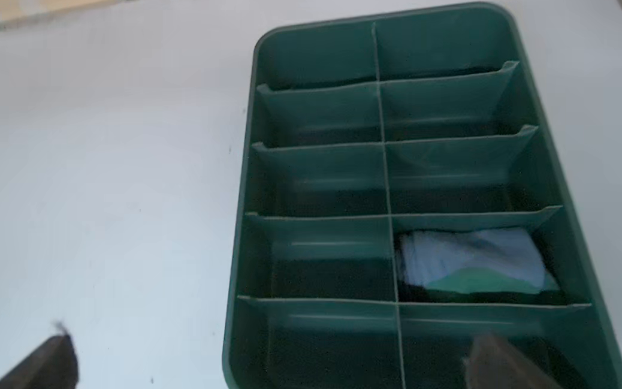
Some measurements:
With point x=368, y=75 as zero, what's the depth of point x=167, y=49? Use cm. Digits only. 7.8
With the grey-blue sock at pixel x=473, y=262 as zero, what's the depth of point x=440, y=25? Use cm. Digits only. 6.8
With point x=401, y=42 as zero, what's the depth of point x=127, y=99? Use cm. Digits only. 9.9
What's the distance to point x=209, y=353 from the camera position? Use cm. Digits only. 36.9
distance from camera to point x=446, y=250? Use cm. Digits only. 31.7
Find the real distance, not the image one, between point x=167, y=49 and the grey-blue sock at pixel x=473, y=262. Use cm. Digits only. 43.4
